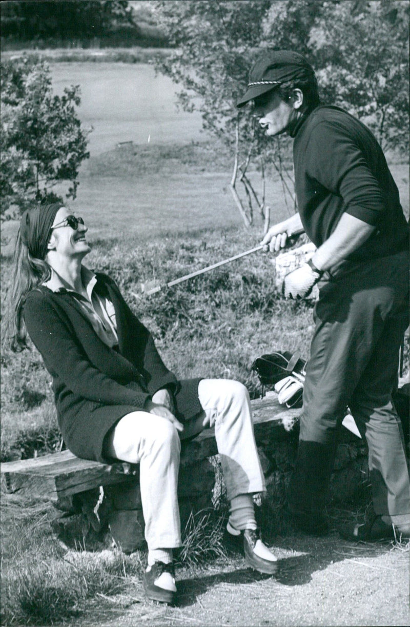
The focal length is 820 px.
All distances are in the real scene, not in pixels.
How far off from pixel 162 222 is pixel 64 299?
357 cm

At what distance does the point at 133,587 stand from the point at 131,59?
5.04 m

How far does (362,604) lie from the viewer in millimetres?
3064

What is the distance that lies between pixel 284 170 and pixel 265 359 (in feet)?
12.1

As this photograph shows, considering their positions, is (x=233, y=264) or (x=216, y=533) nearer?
(x=216, y=533)

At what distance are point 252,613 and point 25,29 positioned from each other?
5378 mm

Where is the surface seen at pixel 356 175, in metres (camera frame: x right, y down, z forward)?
(0.57, -0.52, 3.10)

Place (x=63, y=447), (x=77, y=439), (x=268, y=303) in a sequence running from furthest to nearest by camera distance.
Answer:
(x=268, y=303) → (x=63, y=447) → (x=77, y=439)

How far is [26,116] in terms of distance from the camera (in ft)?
21.6

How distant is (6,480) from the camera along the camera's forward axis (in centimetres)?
338

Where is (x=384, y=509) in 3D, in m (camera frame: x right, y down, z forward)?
(0.77, 0.84, 3.52)

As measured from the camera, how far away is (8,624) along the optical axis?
2930mm

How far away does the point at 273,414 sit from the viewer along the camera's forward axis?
3.91 meters

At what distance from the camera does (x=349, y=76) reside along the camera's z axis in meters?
7.21

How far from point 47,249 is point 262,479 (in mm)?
1351

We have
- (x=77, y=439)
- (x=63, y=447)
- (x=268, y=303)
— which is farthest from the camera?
(x=268, y=303)

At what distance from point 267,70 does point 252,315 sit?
10.8 feet

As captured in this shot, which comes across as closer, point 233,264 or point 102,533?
point 102,533

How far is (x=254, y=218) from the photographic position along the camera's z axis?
7.32 metres

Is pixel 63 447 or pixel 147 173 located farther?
pixel 147 173

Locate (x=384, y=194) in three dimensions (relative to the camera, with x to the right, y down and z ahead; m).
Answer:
(0.72, -0.48, 3.28)

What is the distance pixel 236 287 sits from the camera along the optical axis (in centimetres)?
655

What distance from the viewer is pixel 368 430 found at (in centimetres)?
354
